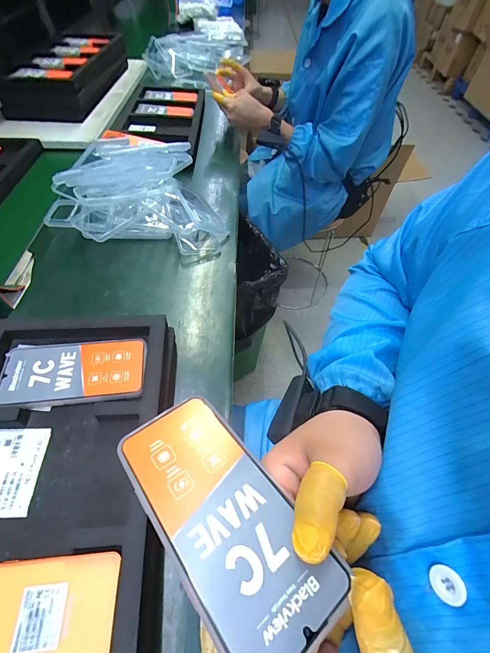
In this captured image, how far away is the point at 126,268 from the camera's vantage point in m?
0.555

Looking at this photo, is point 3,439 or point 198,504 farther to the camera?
point 3,439

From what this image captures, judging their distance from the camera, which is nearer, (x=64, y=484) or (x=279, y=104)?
(x=64, y=484)

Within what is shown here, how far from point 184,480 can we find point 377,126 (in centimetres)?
101.2

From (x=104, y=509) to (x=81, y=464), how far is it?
0.059 metres

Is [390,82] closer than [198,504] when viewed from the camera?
No

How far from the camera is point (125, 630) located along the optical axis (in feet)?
0.786

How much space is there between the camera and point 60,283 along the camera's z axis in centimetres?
51.3

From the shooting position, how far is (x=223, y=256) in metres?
0.588

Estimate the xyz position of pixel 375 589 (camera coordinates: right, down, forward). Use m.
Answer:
(0.065, 0.132, 0.157)

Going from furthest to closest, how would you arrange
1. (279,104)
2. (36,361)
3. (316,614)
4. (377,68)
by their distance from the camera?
(279,104) > (377,68) > (36,361) > (316,614)

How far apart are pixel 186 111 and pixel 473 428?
1.101 metres

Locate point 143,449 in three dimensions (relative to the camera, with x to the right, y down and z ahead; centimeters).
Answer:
(-7.6, 9.2, 22.7)

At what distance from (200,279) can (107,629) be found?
44.4 cm

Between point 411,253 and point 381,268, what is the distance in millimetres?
50

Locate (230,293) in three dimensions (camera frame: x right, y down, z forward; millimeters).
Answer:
(-27, -58, 534)

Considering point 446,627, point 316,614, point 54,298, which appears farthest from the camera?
point 54,298

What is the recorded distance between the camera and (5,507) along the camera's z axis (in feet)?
0.958

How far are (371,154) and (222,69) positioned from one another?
52.7 centimetres

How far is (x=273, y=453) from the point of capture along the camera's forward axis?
23.8cm

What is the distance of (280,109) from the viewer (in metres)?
1.151

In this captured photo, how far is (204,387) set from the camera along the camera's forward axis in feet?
1.374

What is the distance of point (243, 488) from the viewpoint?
0.209m
